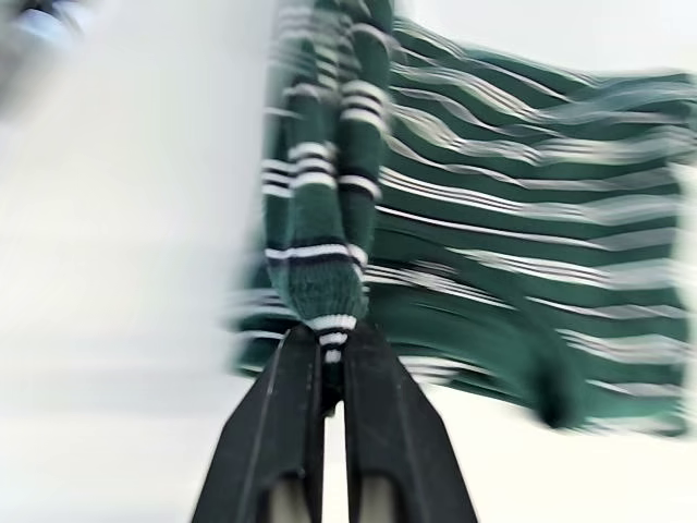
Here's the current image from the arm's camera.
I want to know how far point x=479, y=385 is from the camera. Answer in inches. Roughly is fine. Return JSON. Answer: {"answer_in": 5}
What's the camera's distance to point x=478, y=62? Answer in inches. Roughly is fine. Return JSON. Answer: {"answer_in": 7}
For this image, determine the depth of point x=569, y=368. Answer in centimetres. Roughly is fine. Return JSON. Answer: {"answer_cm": 14}
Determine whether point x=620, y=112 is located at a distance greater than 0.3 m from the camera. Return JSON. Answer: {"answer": false}
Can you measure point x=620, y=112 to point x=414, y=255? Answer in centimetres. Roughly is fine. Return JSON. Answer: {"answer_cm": 15}
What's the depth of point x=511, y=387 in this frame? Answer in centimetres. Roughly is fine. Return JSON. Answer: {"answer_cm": 14}
